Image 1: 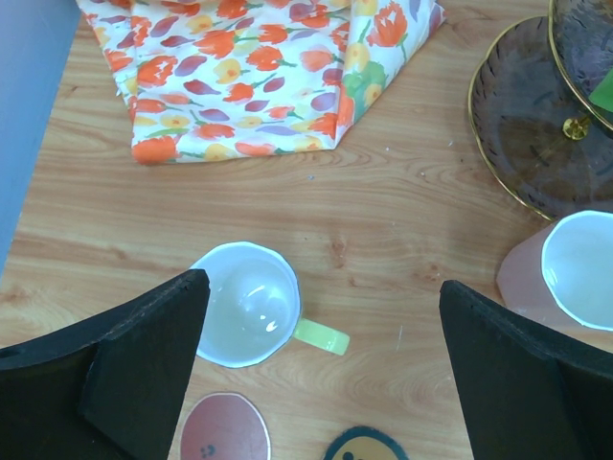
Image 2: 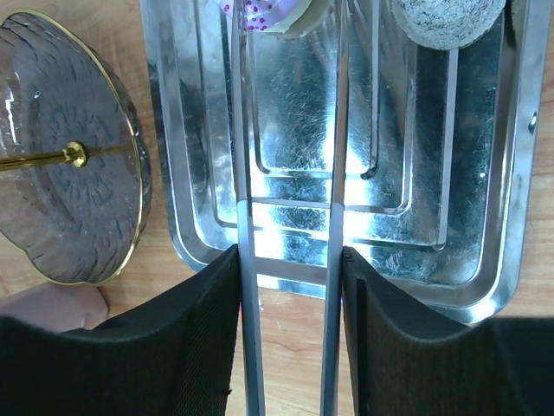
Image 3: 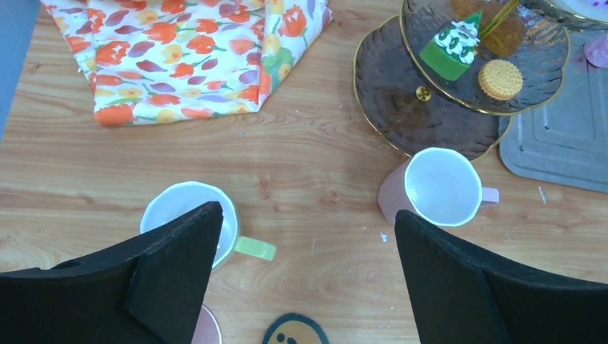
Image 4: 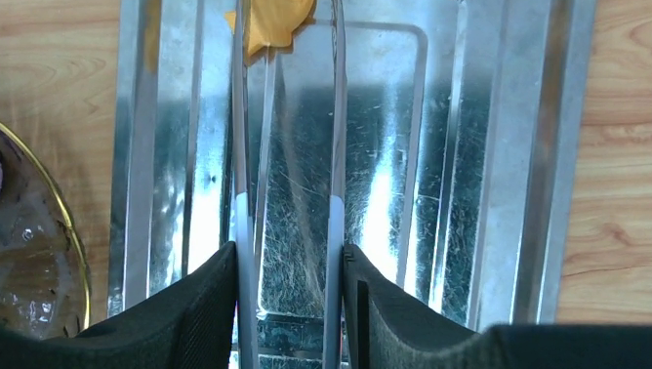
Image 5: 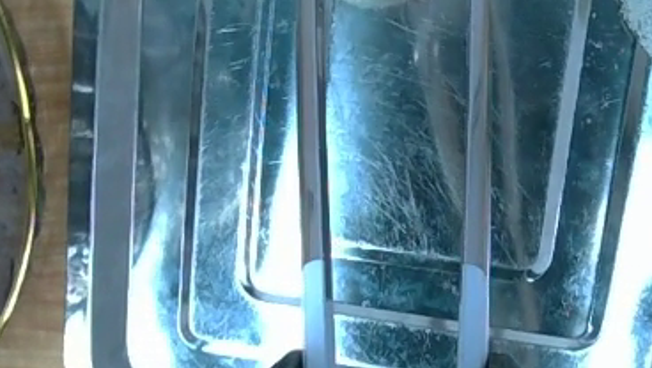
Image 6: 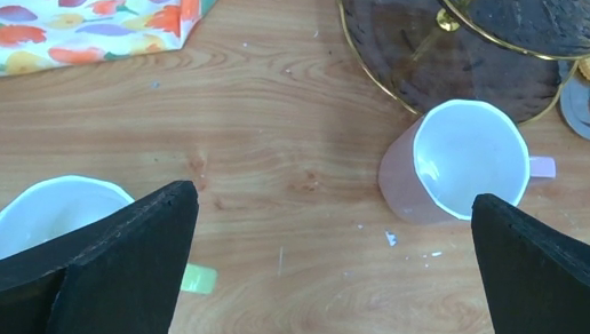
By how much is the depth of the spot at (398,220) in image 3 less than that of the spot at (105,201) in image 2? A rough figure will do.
224 millimeters
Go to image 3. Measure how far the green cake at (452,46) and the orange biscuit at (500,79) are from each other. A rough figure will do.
76 millimeters
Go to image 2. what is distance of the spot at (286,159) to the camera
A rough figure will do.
262 millimeters
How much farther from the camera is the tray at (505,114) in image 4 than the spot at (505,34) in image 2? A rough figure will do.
65 millimeters
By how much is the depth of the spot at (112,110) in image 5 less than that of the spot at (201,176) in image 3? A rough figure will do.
101 millimeters
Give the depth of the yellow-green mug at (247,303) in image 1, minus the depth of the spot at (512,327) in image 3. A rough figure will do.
315 millimeters
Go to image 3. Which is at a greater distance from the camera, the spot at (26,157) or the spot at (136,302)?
the spot at (26,157)
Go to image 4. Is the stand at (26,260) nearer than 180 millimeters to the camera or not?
nope
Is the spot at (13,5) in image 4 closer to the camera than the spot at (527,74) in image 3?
yep
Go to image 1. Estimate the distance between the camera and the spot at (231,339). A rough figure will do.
313 millimeters
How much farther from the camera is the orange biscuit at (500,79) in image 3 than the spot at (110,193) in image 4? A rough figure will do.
86 millimeters
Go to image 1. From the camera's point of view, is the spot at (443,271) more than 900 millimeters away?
nope
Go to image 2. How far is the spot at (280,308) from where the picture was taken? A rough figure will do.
300 millimeters
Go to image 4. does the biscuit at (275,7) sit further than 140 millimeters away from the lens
yep
